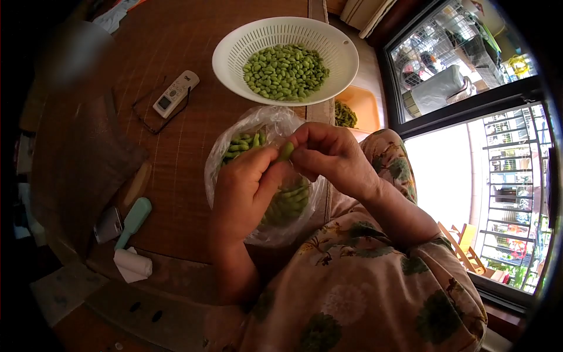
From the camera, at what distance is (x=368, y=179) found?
0.20 m

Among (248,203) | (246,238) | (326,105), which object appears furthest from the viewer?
(326,105)

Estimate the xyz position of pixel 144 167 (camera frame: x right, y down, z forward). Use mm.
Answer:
(-327, -45, 316)

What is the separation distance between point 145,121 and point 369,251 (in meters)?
0.55

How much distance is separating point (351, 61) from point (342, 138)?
9.44 inches

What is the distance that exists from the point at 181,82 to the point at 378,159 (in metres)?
0.55

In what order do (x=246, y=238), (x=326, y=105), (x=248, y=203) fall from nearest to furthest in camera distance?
1. (x=248, y=203)
2. (x=246, y=238)
3. (x=326, y=105)

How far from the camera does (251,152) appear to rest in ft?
0.66

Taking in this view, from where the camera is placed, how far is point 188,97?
0.32 meters

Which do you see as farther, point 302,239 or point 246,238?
point 302,239

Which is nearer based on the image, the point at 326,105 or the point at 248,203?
the point at 248,203

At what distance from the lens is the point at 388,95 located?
90.8 centimetres

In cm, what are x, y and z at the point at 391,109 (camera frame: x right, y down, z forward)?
(64.9, -48.1, 90.7)

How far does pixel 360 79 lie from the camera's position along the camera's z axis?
984 millimetres

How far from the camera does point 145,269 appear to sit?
0.28 m

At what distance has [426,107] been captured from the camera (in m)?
0.85

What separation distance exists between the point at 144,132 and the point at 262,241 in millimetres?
379

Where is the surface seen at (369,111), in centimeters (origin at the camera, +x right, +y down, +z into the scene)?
(40.5, -36.9, 76.2)

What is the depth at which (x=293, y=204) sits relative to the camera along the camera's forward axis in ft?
1.12

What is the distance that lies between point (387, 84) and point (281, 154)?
1148 mm

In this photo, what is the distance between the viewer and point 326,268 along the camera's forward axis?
0.26 metres

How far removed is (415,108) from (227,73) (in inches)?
52.37
